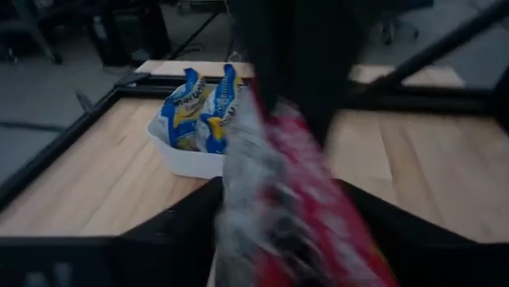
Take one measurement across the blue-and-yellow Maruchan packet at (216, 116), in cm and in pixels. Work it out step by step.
True size ≈ 12.9 cm
Edges: (206, 151), (231, 65)
Size in pixels = √((231 − 206)² + (151 − 65)²) = 90 px
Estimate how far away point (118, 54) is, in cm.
286.8
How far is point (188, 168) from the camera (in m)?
0.370
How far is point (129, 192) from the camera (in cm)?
36.3
